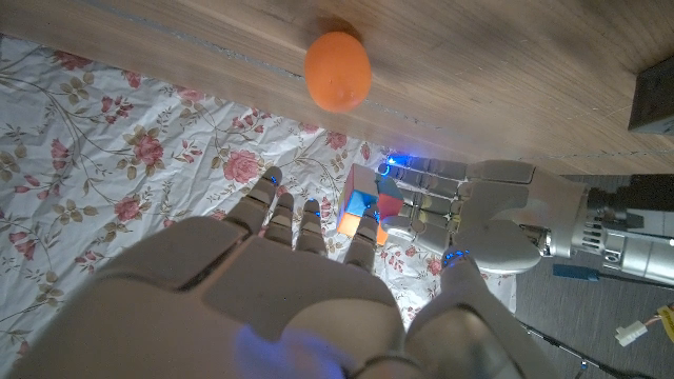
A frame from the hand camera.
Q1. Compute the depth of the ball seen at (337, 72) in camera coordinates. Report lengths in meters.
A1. 0.236

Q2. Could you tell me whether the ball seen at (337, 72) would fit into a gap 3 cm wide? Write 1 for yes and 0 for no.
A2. 0

